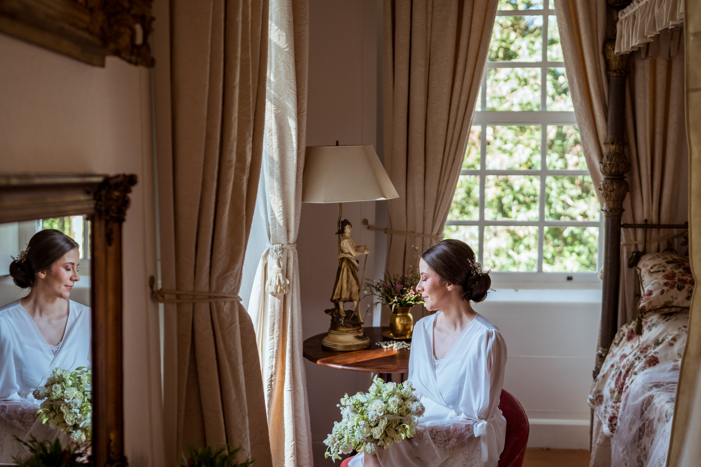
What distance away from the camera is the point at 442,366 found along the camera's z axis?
2389 mm

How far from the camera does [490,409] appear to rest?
219cm

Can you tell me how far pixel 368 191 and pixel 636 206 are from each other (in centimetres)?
173

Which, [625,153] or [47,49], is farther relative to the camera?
[625,153]

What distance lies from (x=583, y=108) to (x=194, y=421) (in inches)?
111

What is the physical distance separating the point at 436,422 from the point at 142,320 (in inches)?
49.9

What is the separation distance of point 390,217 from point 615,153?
1.29m

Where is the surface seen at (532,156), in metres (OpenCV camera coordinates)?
(1.14, -0.48, 3.83)

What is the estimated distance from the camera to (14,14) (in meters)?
0.84

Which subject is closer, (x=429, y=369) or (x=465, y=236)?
(x=429, y=369)

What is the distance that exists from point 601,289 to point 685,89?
2.50 metres

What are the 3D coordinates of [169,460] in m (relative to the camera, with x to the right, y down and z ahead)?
(-0.46, 0.58, 1.54)

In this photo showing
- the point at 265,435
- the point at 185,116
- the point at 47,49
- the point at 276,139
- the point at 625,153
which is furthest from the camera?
the point at 625,153

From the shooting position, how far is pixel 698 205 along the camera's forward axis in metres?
1.59

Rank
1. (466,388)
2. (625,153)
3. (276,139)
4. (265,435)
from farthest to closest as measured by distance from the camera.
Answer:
(625,153), (276,139), (466,388), (265,435)

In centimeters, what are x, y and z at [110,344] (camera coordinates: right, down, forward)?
(-45, 21, 113)

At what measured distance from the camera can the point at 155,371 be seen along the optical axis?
1453 mm

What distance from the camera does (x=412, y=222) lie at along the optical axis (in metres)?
3.54

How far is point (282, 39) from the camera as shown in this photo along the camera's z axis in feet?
8.66

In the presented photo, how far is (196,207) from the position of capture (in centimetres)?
152

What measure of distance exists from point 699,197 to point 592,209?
2.33m

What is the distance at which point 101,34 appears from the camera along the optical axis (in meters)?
1.04

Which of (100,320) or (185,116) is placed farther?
(185,116)
